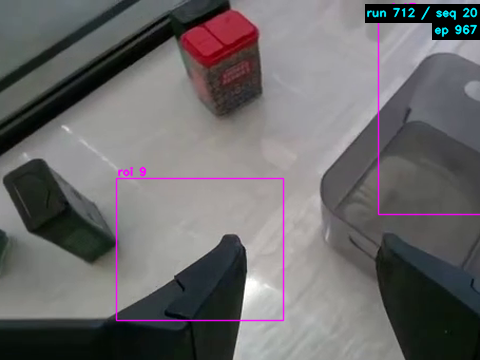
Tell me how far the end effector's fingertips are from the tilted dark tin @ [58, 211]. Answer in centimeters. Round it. 21 centimetres
